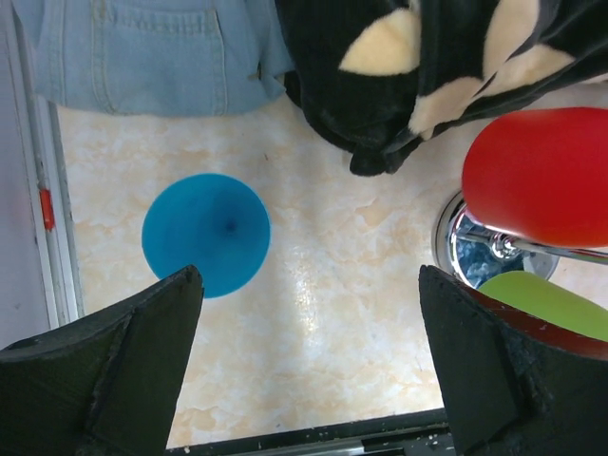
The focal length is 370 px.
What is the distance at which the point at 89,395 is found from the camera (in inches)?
2.94

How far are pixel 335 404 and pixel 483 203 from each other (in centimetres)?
31.2

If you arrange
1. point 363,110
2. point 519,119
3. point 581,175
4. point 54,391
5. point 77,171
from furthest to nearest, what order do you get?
point 77,171 > point 363,110 > point 519,119 > point 581,175 > point 54,391

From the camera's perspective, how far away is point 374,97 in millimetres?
298

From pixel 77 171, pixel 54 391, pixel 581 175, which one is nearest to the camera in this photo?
pixel 54 391

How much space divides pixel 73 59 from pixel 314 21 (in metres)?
0.218

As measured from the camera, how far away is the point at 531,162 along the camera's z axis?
18.9 cm

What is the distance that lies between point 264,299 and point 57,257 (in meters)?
0.235

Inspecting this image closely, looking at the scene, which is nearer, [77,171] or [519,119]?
[519,119]

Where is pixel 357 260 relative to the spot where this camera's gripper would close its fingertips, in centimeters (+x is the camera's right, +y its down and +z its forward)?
(5.4, 1.7, 27.2)

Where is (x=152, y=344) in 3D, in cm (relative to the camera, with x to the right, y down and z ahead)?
(-4.3, 3.2, 10.3)

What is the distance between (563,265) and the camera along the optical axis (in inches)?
17.52

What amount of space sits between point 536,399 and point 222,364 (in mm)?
391

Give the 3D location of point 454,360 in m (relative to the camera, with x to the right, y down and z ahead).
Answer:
(0.044, 0.040, 0.112)

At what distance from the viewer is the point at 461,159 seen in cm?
42.5

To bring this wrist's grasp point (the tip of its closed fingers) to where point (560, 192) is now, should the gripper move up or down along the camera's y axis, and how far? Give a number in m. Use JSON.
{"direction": "up", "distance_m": 0.037}

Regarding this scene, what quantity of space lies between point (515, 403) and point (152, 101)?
0.385 m

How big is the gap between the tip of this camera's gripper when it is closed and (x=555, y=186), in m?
0.129

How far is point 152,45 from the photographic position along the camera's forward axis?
1.153 ft

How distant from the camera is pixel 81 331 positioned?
8.4 cm

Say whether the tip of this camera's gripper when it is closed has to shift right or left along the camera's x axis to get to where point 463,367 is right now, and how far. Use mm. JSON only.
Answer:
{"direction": "right", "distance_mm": 43}

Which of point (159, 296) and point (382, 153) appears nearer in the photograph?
point (159, 296)

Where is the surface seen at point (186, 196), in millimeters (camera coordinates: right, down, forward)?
(-87, -23, 265)

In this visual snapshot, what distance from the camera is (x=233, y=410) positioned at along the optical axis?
42.1 cm

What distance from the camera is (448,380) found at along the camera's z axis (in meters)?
0.117

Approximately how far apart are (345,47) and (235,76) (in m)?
0.132

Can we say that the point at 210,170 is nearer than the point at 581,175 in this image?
No
